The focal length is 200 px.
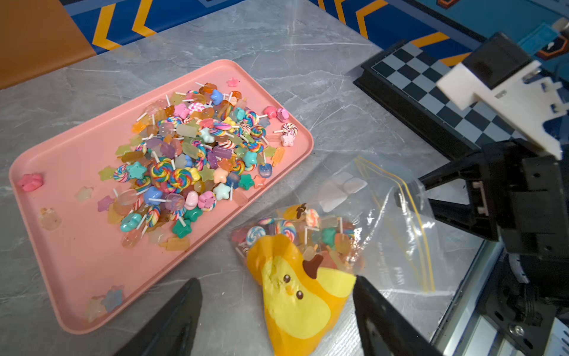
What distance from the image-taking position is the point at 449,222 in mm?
192

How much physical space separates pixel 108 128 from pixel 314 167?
1.110ft

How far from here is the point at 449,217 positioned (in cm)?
19.3

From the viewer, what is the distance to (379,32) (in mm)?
549

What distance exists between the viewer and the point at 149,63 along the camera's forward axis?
405mm

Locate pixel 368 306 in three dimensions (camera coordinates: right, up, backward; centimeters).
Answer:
(3.7, -5.1, -8.3)

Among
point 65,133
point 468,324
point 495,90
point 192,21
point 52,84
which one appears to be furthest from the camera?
point 192,21

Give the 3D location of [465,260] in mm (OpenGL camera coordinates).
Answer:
(260, -111, -277)

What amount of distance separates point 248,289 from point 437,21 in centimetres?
63.7

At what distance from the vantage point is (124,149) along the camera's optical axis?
30.8 cm

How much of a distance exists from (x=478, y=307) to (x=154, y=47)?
0.685 m

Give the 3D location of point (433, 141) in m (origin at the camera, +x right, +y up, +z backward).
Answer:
(0.280, 0.057, -0.360)

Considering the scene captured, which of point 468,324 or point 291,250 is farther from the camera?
point 468,324

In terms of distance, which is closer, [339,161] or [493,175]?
[493,175]

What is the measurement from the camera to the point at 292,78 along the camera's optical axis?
415 millimetres

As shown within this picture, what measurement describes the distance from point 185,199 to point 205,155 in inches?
2.35

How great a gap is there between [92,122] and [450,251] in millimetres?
569

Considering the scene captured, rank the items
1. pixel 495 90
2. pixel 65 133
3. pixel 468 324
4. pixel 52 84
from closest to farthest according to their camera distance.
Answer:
pixel 495 90
pixel 468 324
pixel 65 133
pixel 52 84

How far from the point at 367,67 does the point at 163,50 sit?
424 mm

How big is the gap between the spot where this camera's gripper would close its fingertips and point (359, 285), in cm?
3.7

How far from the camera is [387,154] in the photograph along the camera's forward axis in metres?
0.346

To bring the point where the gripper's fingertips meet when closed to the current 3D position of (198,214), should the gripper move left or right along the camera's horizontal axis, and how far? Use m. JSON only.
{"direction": "left", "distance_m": 0.106}

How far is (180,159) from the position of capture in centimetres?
26.5

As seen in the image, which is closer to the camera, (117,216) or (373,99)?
(117,216)

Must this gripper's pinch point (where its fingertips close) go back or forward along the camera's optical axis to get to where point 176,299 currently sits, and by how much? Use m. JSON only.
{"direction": "back", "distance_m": 0.018}

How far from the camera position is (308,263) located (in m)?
0.207

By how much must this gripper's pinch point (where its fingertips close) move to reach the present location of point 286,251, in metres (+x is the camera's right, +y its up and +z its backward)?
(0.009, -0.026, -0.117)
